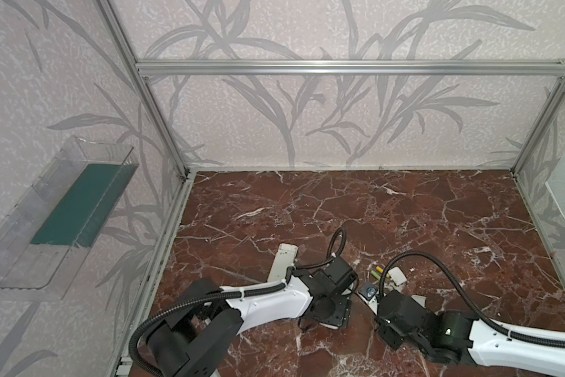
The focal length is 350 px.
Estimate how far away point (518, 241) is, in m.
1.061
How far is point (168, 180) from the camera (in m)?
1.216
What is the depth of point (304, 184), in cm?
121.2
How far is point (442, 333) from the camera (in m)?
0.590
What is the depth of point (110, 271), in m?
0.900
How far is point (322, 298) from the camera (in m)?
0.657
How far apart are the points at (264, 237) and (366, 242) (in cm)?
30.9
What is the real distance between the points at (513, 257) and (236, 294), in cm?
84.2
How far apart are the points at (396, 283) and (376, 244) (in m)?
0.141
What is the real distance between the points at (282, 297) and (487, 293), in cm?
63.6
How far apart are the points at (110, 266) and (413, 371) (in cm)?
79.7
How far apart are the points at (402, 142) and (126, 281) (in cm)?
94.4
